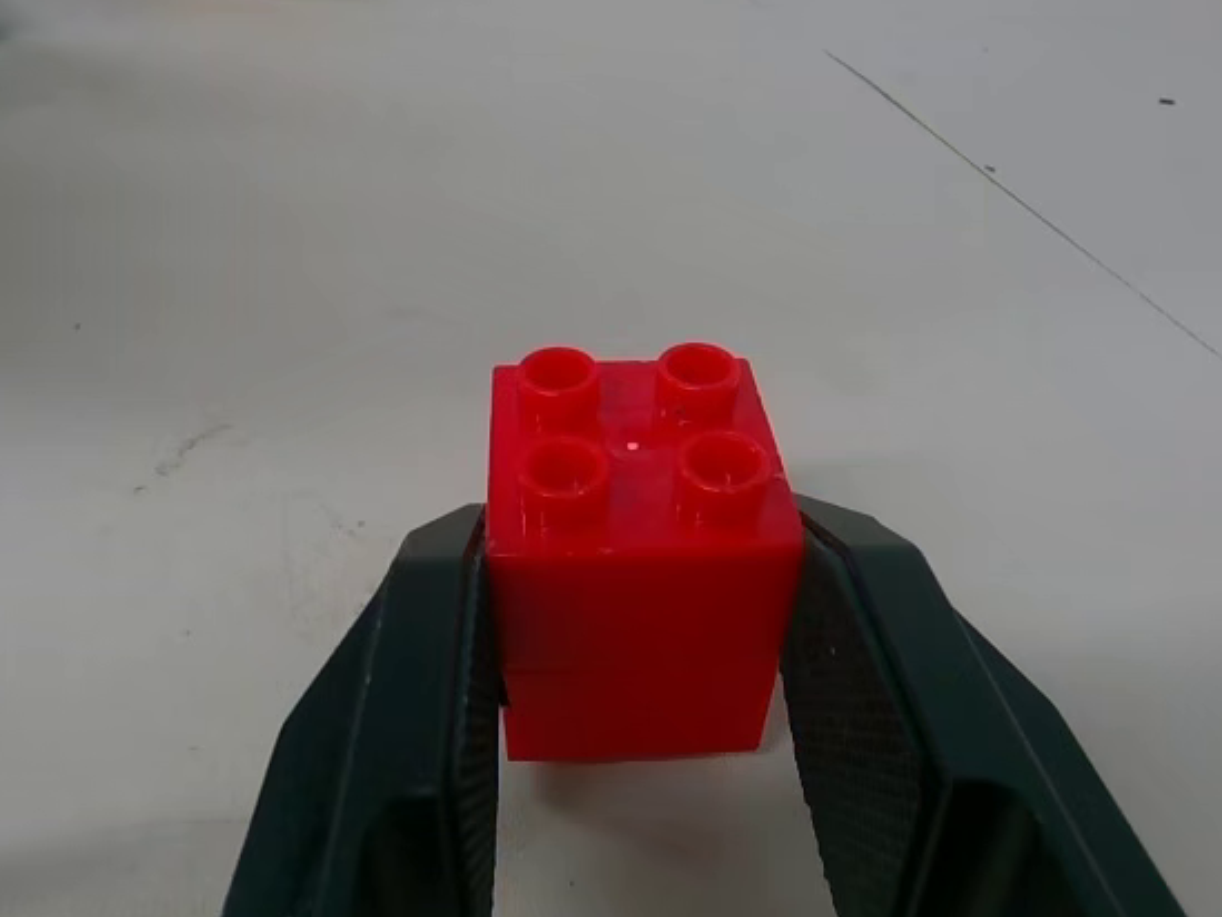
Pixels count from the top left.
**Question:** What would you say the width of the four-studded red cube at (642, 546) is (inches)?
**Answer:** 1.1 in.

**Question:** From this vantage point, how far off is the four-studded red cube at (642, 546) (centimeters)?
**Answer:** 7.8 cm.

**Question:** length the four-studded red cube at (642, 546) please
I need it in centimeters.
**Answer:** 4.3 cm.

